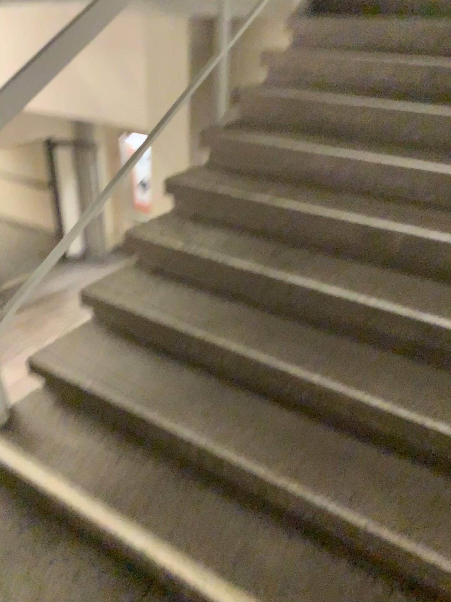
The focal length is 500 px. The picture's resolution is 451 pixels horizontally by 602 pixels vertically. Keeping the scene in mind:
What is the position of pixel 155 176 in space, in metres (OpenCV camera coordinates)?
(-0.52, -0.88, 3.71)

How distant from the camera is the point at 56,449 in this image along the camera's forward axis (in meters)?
1.69

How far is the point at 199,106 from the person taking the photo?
3.47 m

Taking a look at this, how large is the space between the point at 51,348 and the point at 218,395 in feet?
2.31

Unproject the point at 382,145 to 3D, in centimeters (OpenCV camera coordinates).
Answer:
(67, -63, 210)

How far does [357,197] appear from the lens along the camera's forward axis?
6.68 feet

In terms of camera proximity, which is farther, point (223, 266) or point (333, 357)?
point (223, 266)

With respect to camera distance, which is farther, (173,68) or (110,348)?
(173,68)

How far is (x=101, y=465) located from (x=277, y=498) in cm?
60

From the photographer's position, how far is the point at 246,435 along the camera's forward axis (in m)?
1.57

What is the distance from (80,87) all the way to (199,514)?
3869 millimetres

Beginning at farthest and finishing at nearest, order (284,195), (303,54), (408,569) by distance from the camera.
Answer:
(303,54), (284,195), (408,569)

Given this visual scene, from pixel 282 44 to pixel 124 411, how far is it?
8.29ft

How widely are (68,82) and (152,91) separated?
1216 millimetres

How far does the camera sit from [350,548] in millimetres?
1334

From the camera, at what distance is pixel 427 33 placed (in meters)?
2.42

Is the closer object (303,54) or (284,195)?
(284,195)

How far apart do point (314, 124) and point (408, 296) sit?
1054mm

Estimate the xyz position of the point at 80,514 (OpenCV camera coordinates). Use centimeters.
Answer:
(-44, 66, 150)

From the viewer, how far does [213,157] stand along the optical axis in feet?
8.25

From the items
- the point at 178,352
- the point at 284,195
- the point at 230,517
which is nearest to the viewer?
the point at 230,517

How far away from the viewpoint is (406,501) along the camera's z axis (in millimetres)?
1332

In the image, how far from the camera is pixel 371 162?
207cm
